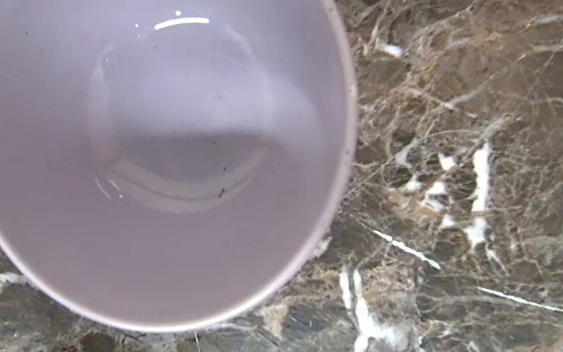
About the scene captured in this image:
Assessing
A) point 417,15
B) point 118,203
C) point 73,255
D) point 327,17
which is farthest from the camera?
point 417,15

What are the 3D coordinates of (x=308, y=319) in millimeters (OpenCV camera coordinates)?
(11, 59, 214)

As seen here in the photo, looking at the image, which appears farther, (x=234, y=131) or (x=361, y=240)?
(x=361, y=240)

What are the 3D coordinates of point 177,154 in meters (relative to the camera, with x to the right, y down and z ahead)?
(-0.041, -0.008, 0.181)

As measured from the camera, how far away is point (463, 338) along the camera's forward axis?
0.211 meters

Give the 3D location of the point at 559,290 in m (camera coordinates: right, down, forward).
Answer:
(0.111, 0.043, 0.208)

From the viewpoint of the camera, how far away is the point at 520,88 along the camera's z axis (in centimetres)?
20.0

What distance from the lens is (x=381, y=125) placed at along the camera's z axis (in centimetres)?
20.4

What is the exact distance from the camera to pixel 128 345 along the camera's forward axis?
0.719ft

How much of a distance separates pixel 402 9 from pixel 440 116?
0.143 feet

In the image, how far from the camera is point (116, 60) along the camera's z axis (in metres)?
0.163

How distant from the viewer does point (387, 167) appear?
20.5cm

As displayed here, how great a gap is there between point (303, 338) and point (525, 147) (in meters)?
0.118

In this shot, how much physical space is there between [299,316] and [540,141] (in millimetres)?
119

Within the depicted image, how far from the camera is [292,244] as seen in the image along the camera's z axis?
13.0 centimetres

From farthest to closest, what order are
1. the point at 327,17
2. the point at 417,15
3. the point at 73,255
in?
the point at 417,15 → the point at 73,255 → the point at 327,17

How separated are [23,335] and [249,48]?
171 millimetres

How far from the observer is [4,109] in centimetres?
13.7

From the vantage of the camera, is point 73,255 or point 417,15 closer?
point 73,255

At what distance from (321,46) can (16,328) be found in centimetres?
19.7

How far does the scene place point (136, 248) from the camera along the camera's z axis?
0.153 meters

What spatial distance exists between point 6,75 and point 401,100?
14.8 centimetres
